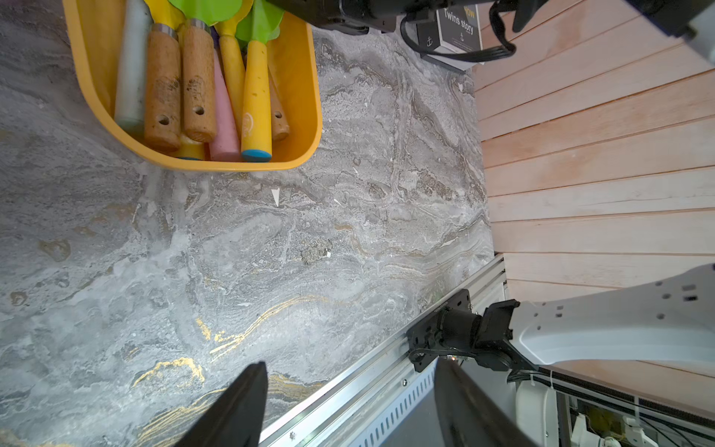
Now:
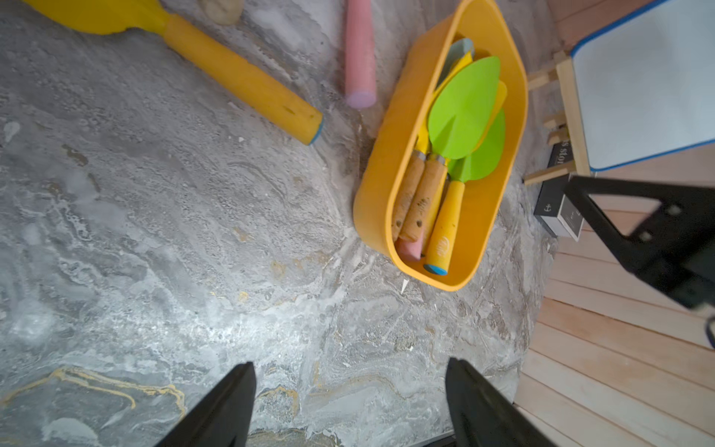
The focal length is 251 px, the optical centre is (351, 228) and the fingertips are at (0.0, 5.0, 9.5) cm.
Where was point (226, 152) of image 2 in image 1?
out of view
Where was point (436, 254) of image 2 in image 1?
[243, 137]
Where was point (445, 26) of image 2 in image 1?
out of view
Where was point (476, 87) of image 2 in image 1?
out of view
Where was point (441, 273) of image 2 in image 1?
[266, 156]
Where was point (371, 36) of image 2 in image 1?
out of view
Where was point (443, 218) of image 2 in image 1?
[247, 93]
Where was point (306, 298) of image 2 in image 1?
[129, 262]
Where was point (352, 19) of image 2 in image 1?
out of view
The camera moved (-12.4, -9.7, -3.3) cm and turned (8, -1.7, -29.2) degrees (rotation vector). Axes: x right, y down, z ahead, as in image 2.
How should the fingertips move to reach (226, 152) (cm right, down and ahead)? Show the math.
In image 1: out of view, so can't triangulate
Estimated depth ≈ 18.0 cm
Right of the camera ≈ -8.9 cm
Down from the camera ≈ -5.1 cm
From the fingertips = (right, down, depth) - fingertips = (-8.9, -5.1, 18.0) - (0.0, 5.0, 9.5) = (-8.9, -10.1, 8.5) cm
Between the fingers? no
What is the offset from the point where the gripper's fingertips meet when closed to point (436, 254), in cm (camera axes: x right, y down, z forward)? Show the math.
In image 1: (243, 137)
Lens distortion: small
Corrected for the turn = (243, 137) rotated by (-8, 1.7, 29.2) degrees = (303, 138)
Shift in x = 303 - 436 = -133 px
Pixels from centre = 303 - 351 = -48 px
Depth = (focal length · move right - pixels from centre · move ahead) / shift = (251 · (-12.4) - (-48) · (-3.3)) / (-133) = (-3112.4 - 158.4) / (-133) = -3270.8 / (-133) = 24.6 cm
Right of the camera ≈ 8.4 cm
Down from the camera ≈ 2.4 cm
From the fingertips = (right, down, depth) - fingertips = (8.4, 2.4, 24.6) - (0.0, 5.0, 9.5) = (8.4, -2.6, 15.1) cm
Between the fingers? no
